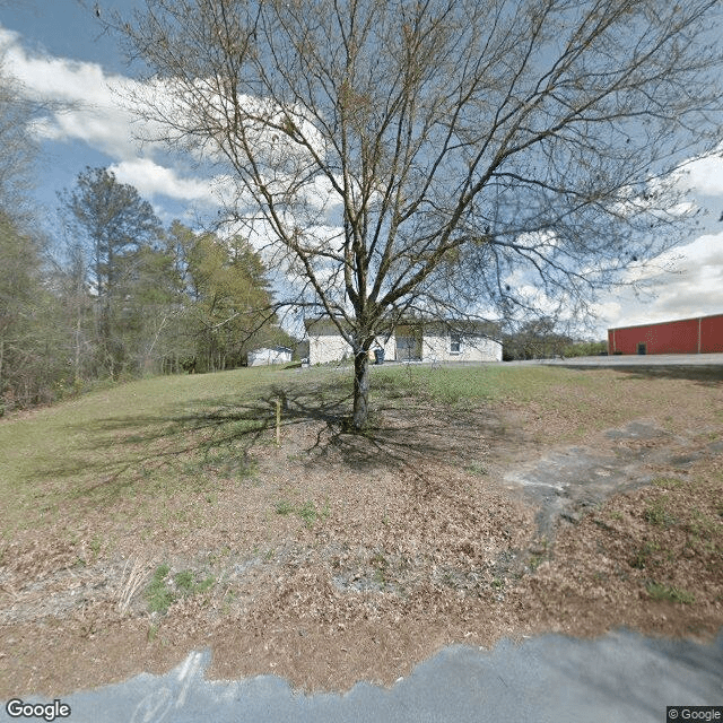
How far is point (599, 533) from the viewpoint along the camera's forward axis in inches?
180

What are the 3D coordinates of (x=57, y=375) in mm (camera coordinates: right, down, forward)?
(-13403, 622, 16016)

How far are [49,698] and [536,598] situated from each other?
13.8 feet

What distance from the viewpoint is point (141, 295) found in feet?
74.8

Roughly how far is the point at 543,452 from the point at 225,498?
6.04m

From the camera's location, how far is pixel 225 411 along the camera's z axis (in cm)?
1131

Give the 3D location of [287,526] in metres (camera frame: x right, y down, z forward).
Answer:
(-1.04, 2.32, 5.10)

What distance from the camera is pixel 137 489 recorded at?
630cm

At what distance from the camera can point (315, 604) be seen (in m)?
3.70

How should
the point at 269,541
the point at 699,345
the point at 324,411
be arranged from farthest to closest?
1. the point at 699,345
2. the point at 324,411
3. the point at 269,541

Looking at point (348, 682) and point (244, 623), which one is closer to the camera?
point (348, 682)

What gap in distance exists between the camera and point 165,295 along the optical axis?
23828 mm

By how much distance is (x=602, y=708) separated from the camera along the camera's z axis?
2.53m

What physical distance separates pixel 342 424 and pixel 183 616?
5.83 meters

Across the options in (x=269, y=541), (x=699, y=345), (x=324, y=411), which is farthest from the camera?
(x=699, y=345)

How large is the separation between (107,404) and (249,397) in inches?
232

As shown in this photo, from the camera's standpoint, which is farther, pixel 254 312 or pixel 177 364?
pixel 177 364

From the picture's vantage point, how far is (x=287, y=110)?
7.17 m

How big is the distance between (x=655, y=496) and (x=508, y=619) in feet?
10.7

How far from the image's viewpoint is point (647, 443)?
728 centimetres

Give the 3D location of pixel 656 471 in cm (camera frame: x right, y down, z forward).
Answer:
(484, 180, 596)

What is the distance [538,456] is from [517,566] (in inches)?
132

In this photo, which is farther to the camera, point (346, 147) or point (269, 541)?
point (346, 147)
